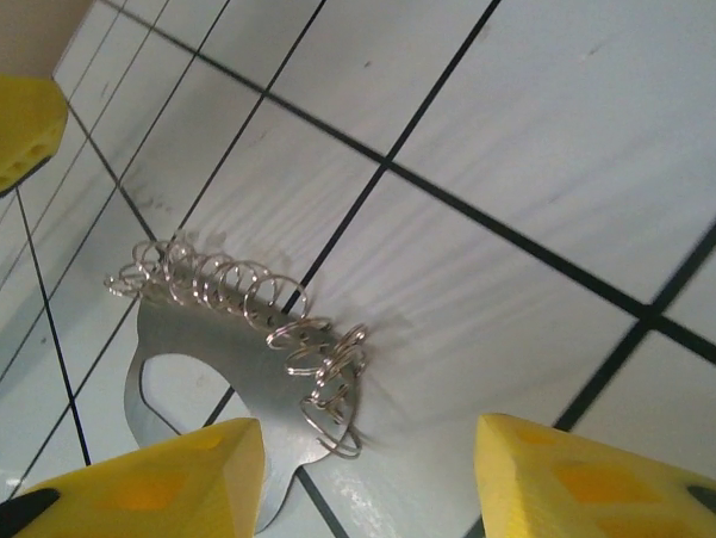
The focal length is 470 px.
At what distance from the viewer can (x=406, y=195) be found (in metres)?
0.16

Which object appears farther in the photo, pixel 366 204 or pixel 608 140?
pixel 366 204

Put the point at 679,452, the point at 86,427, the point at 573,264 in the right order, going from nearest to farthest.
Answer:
the point at 679,452
the point at 573,264
the point at 86,427

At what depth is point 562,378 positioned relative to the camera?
0.12 meters

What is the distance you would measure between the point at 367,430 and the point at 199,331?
3.95 inches

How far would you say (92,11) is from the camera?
49.1 centimetres

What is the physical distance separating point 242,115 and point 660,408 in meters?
0.22

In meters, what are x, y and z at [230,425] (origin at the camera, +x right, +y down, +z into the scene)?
(-0.023, 0.029, 0.086)

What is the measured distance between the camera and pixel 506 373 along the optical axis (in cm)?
12.4

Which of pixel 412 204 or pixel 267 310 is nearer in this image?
pixel 412 204

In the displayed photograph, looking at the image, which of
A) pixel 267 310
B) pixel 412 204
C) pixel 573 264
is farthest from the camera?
pixel 267 310

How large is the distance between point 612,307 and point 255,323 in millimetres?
126

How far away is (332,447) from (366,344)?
0.03 m

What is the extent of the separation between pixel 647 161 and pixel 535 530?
97mm

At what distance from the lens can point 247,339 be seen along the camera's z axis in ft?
0.61

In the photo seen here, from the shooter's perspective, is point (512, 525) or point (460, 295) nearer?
point (512, 525)

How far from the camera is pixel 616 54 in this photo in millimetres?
132

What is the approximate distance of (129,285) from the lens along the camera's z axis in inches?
10.32

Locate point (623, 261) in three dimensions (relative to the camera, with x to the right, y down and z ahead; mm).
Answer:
(65, -2, 115)

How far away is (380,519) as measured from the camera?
132 mm

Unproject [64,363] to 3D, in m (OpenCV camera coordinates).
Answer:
(-0.176, 0.057, 0.281)

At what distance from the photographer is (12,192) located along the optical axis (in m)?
0.46

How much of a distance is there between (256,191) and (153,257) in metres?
0.08
